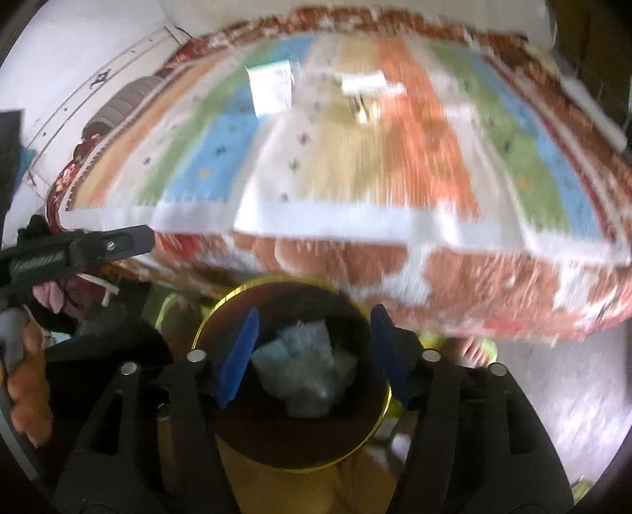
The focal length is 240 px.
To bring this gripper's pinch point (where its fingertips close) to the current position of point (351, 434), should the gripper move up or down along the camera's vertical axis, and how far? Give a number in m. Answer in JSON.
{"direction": "down", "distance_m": 0.186}

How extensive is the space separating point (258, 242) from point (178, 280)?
1.238 feet

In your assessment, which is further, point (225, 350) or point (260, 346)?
point (260, 346)

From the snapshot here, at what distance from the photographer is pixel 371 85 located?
0.353 meters

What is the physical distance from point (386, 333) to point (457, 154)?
12.05 inches

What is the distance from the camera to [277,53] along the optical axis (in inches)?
22.48

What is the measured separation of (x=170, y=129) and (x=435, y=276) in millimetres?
576

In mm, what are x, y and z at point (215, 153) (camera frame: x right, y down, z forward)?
(-158, -156, 349)

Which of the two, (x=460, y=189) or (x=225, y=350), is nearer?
(x=225, y=350)

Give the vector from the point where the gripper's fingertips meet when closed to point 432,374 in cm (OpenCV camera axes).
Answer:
(4.0, 0.6, -6.1)

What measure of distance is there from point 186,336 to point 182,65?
3.780ft

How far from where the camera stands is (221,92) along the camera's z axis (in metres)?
0.472

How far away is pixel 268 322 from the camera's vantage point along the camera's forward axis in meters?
0.402

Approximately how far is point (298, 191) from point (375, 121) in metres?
0.179

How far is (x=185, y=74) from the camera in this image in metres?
0.678

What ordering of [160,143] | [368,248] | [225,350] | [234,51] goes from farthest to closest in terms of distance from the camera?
[234,51] → [160,143] → [368,248] → [225,350]

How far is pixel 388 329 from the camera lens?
0.098m

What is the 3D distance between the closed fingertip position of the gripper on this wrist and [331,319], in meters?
0.297

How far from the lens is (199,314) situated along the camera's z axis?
548 mm

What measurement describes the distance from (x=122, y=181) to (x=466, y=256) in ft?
1.955

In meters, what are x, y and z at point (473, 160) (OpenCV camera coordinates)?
(0.228, -0.128, 0.275)

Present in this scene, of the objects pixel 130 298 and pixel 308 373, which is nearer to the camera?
pixel 308 373

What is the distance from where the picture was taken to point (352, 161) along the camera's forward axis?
0.287 m

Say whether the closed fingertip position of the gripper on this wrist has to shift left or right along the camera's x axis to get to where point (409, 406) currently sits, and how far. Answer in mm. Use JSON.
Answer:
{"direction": "right", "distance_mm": 32}

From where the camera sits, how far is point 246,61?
0.579 m

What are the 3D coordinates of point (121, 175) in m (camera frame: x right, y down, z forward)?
(-0.413, -0.161, 0.382)

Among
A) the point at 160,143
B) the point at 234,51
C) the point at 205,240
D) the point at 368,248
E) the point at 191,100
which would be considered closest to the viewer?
the point at 368,248
